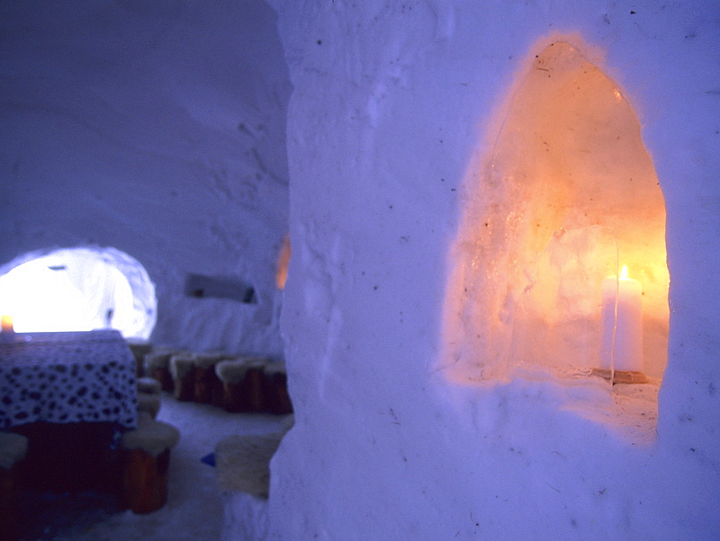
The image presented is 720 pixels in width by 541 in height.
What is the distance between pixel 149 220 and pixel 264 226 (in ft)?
4.98

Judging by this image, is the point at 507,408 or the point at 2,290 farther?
the point at 2,290

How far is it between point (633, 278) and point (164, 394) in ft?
17.1

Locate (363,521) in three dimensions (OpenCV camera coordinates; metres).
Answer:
(0.01, 0.69, 1.27)

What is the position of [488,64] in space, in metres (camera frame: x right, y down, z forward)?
(0.31, -0.49, 1.10)

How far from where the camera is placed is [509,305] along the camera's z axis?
132 centimetres

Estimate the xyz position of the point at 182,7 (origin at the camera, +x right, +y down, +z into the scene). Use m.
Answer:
(-0.97, -1.45, 2.56)

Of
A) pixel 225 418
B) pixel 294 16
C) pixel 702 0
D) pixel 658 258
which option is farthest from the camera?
pixel 225 418

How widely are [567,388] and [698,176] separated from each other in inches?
19.3

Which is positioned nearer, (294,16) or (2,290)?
(294,16)

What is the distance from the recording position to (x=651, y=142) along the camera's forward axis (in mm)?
806

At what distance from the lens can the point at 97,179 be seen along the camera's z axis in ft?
16.1

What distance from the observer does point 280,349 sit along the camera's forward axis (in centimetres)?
520

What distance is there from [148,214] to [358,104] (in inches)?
186

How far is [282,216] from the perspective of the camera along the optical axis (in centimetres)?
485

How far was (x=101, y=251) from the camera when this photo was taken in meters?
6.21

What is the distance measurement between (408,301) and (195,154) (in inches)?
148

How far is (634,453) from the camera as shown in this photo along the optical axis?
2.63 feet

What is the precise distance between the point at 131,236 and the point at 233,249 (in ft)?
4.73

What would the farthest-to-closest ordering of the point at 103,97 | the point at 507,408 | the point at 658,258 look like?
the point at 103,97
the point at 658,258
the point at 507,408

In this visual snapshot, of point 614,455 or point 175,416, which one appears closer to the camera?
point 614,455

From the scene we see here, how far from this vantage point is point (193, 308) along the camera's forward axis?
19.7ft

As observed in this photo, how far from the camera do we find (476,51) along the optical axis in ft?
3.65
